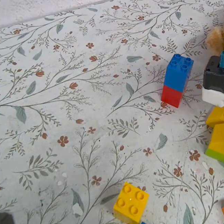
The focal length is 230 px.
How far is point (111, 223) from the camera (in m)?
0.284
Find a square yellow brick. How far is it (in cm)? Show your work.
Position in the image: (132, 205)
Endpoints: (117, 200), (144, 212)
Apparent size = sqrt((144 - 117)^2 + (212 - 200)^2) = 30 px
Physical size: about 3.2 cm
Distance = focal length * physical size / apparent size = 230 * 3.2 / 30 = 24.5 cm
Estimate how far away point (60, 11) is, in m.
0.562
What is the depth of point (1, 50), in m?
0.470
